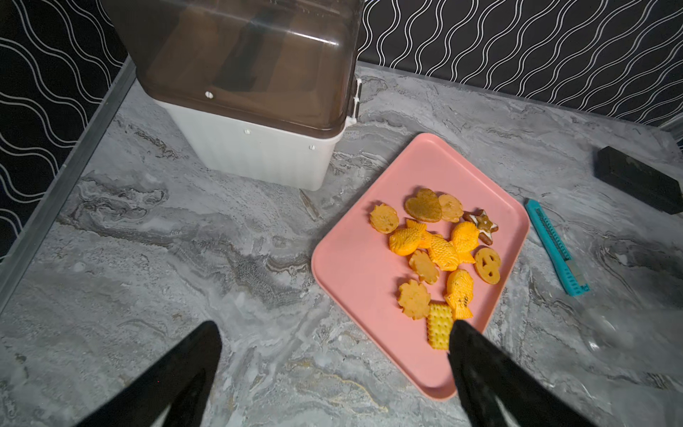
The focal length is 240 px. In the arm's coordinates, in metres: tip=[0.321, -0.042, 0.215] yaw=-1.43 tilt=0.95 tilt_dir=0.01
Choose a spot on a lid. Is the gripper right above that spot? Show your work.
Lid: at (257, 61)
Going straight down, the gripper lands at: (304, 333)
Error right in the picture ≈ -0.055 m
Error up in the picture ≈ 0.161 m
Picture right, in the arm's axes = (cos(yaw), sin(yaw)) = (cos(-1.43), sin(-1.43)) = (0.140, -0.990)
Picture up, in the arm's axes = (-sin(yaw), cos(yaw)) = (0.990, 0.140)
Move = error right × picture right + error up × picture up = -0.055 × (0.140, -0.990) + 0.161 × (0.990, 0.140) = (0.152, 0.077) m
Goal = tip + move = (0.321, -0.042) + (0.152, 0.077) = (0.473, 0.035) m
Length of the move = √(0.152² + 0.077²) = 0.170 m
Lined up (within 0.02 m)? 0.170 ≥ 0.02, so no
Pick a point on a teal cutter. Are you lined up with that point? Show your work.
Teal cutter: at (570, 274)
Going straight down, the gripper lands at: (304, 333)
Error right in the picture ≈ 0.384 m
Error up in the picture ≈ 0.070 m
Picture right, in the arm's axes = (cos(yaw), sin(yaw)) = (cos(-1.43), sin(-1.43)) = (0.140, -0.990)
Picture up, in the arm's axes = (-sin(yaw), cos(yaw)) = (0.990, 0.140)
Move = error right × picture right + error up × picture up = 0.384 × (0.140, -0.990) + 0.070 × (0.990, 0.140) = (0.123, -0.370) m
Goal = tip + move = (0.321, -0.042) + (0.123, -0.370) = (0.444, -0.412) m
Length of the move = √(0.123² + (-0.370)²) = 0.390 m
Lined up (within 0.02 m)? 0.390 ≥ 0.02, so no
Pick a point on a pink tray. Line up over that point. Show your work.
Pink tray: at (359, 272)
Going straight down, the gripper lands at: (304, 333)
Error right in the picture ≈ 0.067 m
Error up in the picture ≈ 0.066 m
Picture right, in the arm's axes = (cos(yaw), sin(yaw)) = (cos(-1.43), sin(-1.43)) = (0.140, -0.990)
Picture up, in the arm's axes = (-sin(yaw), cos(yaw)) = (0.990, 0.140)
Move = error right × picture right + error up × picture up = 0.067 × (0.140, -0.990) + 0.066 × (0.990, 0.140) = (0.075, -0.057) m
Goal = tip + move = (0.321, -0.042) + (0.075, -0.057) = (0.396, -0.099) m
Length of the move = √(0.075² + (-0.057)²) = 0.094 m
Lined up to begin with (within 0.02 m)? 0.094 ≥ 0.02, so no
